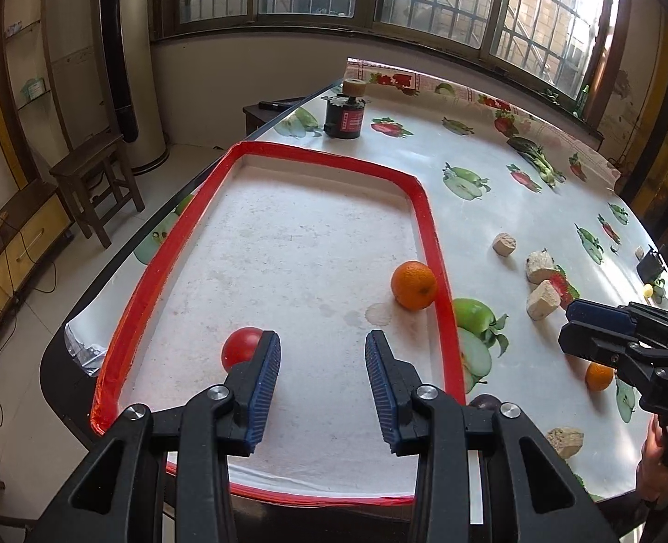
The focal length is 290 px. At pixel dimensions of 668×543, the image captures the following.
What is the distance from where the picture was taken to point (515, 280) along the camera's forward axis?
262 mm

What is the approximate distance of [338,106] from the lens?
0.37 metres

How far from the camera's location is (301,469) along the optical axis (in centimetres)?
13.2

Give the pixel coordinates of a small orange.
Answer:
(599, 376)

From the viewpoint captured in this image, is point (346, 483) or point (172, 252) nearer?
point (346, 483)

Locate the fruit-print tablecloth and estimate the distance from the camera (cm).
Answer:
[498, 221], 32.5 cm

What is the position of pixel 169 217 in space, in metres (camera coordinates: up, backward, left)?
(0.049, -0.228, 0.151)

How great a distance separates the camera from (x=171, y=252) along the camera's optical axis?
0.18 metres

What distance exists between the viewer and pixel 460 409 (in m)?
0.07

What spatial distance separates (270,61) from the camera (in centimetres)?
122.9

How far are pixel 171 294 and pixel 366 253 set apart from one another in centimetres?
16.3

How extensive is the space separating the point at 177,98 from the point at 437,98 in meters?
1.78

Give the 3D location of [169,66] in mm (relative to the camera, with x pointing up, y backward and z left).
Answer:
(1349, -1283, 1069)

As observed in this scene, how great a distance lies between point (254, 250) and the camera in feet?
0.74

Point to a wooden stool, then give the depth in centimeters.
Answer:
(93, 184), 142.7 centimeters

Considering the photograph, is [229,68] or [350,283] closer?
[350,283]

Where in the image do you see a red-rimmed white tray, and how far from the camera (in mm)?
[424,202], 276 mm

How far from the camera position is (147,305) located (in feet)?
0.51

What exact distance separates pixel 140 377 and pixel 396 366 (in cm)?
15.5

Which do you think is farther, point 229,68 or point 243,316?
point 229,68

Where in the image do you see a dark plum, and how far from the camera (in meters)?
(487, 401), 0.162 meters

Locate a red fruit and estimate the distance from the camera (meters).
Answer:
(240, 346), 0.137 meters

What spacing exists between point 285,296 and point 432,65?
1418 millimetres
